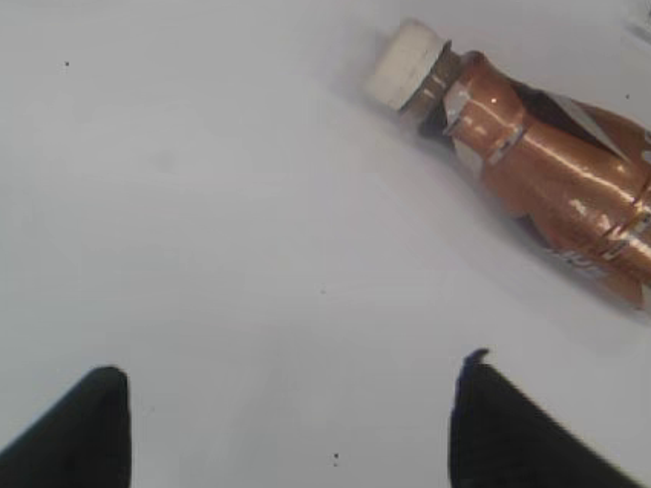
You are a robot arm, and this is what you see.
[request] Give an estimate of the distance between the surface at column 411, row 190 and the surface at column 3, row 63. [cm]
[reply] It's about 16.9 centimetres.
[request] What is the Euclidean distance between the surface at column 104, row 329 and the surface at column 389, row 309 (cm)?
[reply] approx 11.5 centimetres
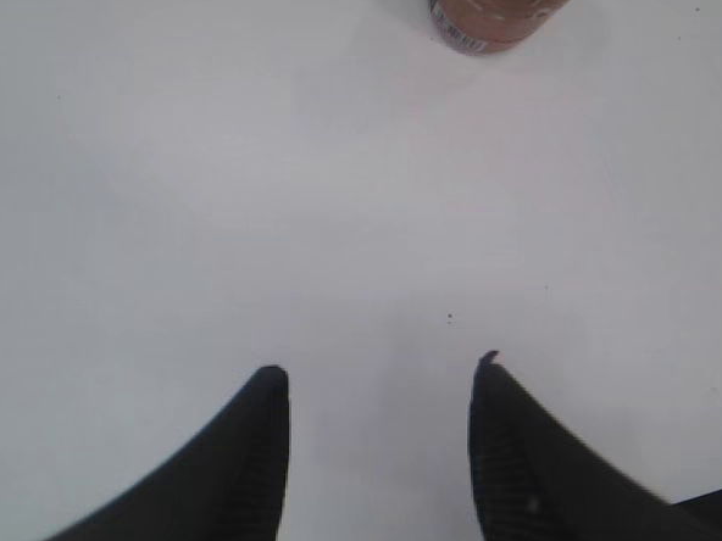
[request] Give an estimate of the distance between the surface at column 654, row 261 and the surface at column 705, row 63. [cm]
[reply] It's about 10.1 centimetres.
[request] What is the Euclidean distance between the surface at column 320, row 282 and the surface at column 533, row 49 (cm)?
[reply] approx 15.4 centimetres
